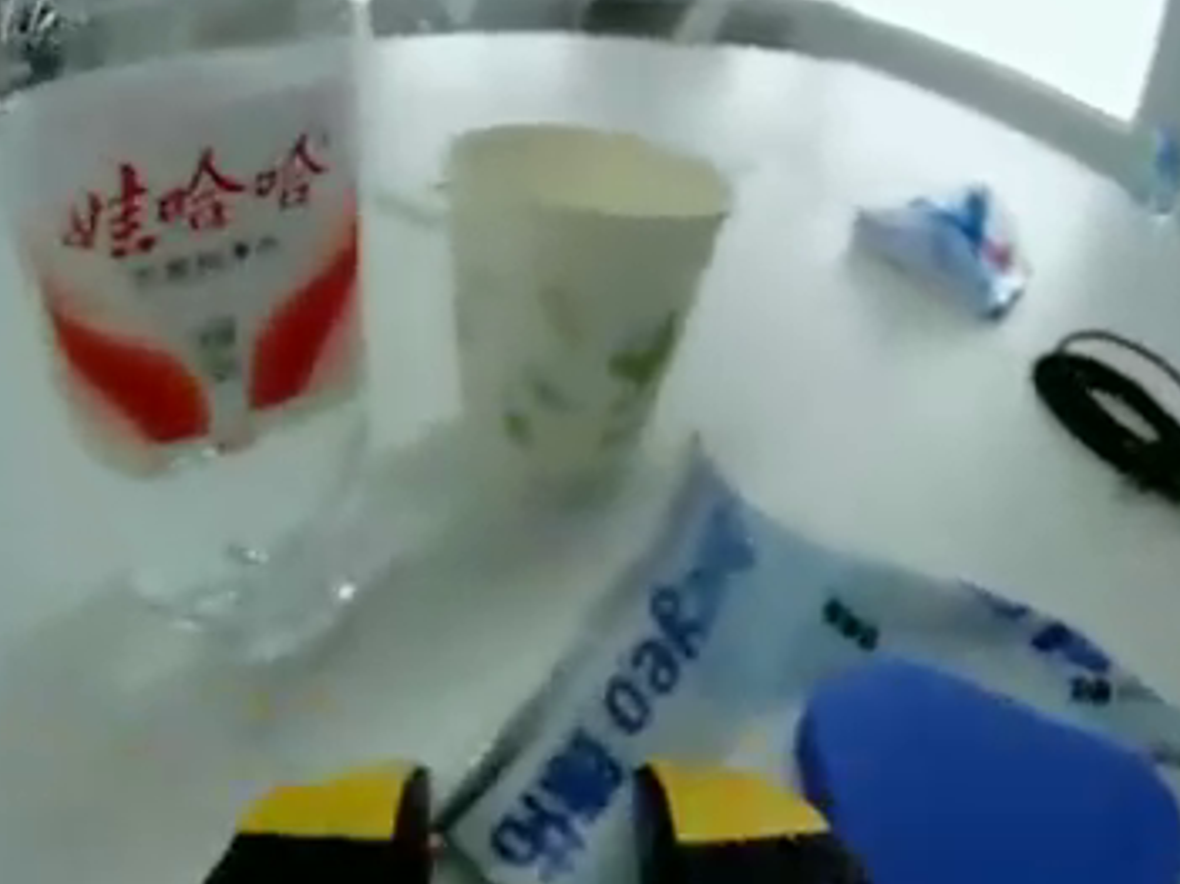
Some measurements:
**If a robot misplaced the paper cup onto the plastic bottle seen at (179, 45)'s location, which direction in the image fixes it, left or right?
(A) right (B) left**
A

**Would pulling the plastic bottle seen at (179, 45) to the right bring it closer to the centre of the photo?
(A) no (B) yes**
B

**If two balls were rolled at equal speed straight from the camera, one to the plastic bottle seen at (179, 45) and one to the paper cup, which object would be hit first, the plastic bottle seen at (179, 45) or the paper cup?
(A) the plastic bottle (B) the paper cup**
A

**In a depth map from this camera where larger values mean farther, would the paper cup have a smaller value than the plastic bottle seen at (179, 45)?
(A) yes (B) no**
B

